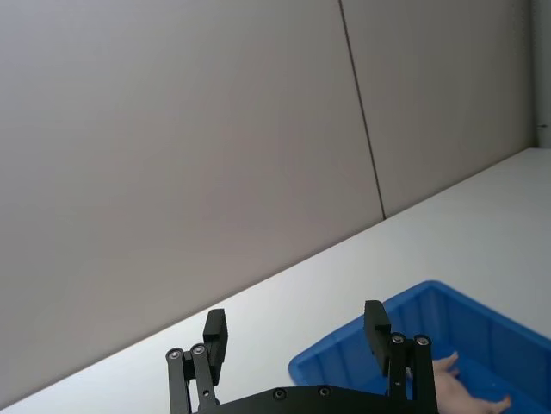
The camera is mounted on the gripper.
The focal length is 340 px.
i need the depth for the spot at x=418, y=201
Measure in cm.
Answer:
Close to 69.0 centimeters.
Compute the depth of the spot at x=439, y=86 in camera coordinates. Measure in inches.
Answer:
Somewhere near 25.6 inches.
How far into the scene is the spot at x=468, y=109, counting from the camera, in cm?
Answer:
I'd estimate 69.4 centimeters.
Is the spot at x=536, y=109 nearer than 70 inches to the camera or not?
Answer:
Yes
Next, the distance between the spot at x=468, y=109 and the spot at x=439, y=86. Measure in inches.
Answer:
That's roughly 3.8 inches.
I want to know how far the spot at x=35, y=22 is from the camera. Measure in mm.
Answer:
Looks like 392 millimeters.
